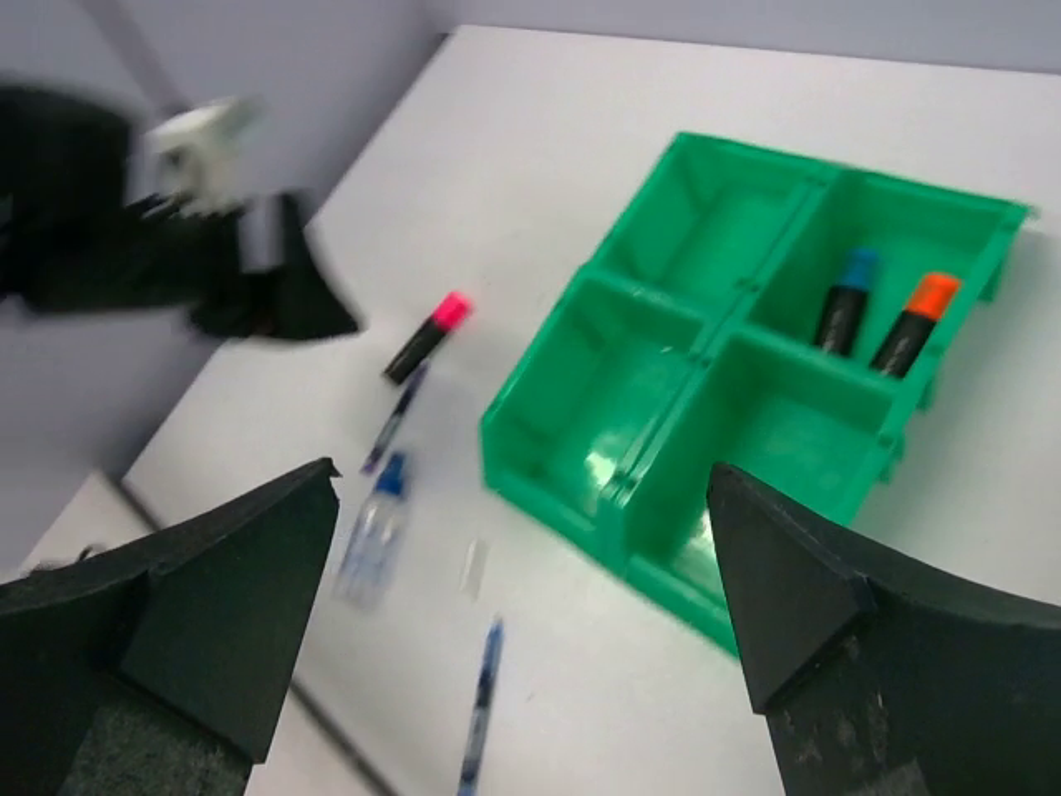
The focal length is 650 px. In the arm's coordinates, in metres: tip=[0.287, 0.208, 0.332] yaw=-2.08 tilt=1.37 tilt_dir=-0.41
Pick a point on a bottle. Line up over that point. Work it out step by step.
Bottle: pixel (367, 571)
Going straight down, the gripper lands at: (748, 639)
Offset right in the picture ≈ -0.303 m
Offset up in the picture ≈ 0.066 m
Picture right, in the arm's axes = (cos(yaw), sin(yaw)) = (cos(-2.08), sin(-2.08)) = (-0.487, -0.873)
Picture up, in the arm's axes = (-sin(yaw), cos(yaw)) = (0.873, -0.487)
Move = offset right * picture right + offset up * picture up = -0.303 * (-0.487, -0.873) + 0.066 * (0.873, -0.487) = (0.205, 0.232) m
Goal = tip + move = (0.287, 0.208) + (0.205, 0.232) = (0.492, 0.440) m
Distance to move = sqrt(0.205^2 + 0.232^2) = 0.310 m
Lined up already (within 0.02 m)? 0.310 >= 0.02, so no
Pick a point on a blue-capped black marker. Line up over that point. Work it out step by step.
Blue-capped black marker: pixel (849, 297)
Going straight down, the gripper lands at: (748, 639)
Offset right in the picture ≈ 0.101 m
Offset up in the picture ≈ 0.218 m
Picture right, in the arm's axes = (cos(yaw), sin(yaw)) = (cos(-2.08), sin(-2.08)) = (-0.487, -0.873)
Picture up, in the arm's axes = (-sin(yaw), cos(yaw)) = (0.873, -0.487)
Move = offset right * picture right + offset up * picture up = 0.101 * (-0.487, -0.873) + 0.218 * (0.873, -0.487) = (0.141, -0.194) m
Goal = tip + move = (0.287, 0.208) + (0.141, -0.194) = (0.428, 0.014) m
Distance to move = sqrt(0.141^2 + (-0.194)^2) = 0.240 m
Lined up already (within 0.02 m)? 0.240 >= 0.02, so no
